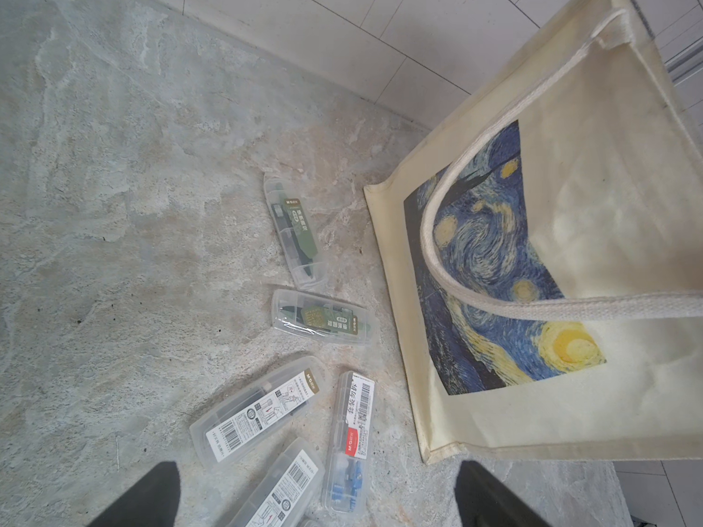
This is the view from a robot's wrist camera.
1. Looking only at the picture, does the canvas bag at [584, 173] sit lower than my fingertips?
no
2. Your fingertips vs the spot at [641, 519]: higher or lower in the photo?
higher
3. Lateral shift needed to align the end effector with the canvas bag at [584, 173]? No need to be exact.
right 17 cm
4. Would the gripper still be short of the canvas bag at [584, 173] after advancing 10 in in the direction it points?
no
